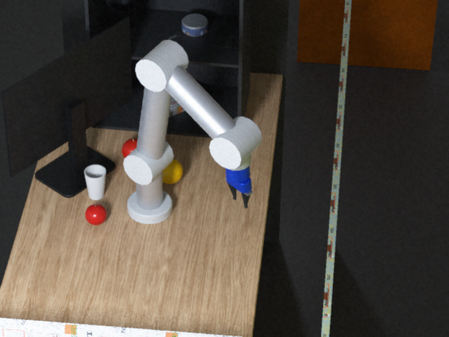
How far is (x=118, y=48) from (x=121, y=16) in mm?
186

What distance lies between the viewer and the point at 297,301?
18.652ft

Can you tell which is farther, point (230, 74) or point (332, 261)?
point (230, 74)

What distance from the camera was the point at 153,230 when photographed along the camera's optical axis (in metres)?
4.812

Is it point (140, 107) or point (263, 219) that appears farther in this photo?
point (140, 107)

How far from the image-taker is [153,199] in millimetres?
4805

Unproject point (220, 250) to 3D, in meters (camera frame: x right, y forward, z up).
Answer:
(-0.012, 4.745, -0.246)

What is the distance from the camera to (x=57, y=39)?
690.6 centimetres

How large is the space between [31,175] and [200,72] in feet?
3.803

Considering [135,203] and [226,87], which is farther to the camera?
[226,87]

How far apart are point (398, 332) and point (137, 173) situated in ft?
4.389

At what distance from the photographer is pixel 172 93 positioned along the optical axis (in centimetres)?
446.8

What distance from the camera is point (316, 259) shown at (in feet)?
19.207

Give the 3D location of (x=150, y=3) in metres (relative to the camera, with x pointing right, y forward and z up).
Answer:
(-0.241, 5.177, 0.537)

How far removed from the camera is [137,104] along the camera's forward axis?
17.287ft

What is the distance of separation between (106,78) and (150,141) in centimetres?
37.0

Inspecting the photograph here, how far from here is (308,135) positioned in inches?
252.39
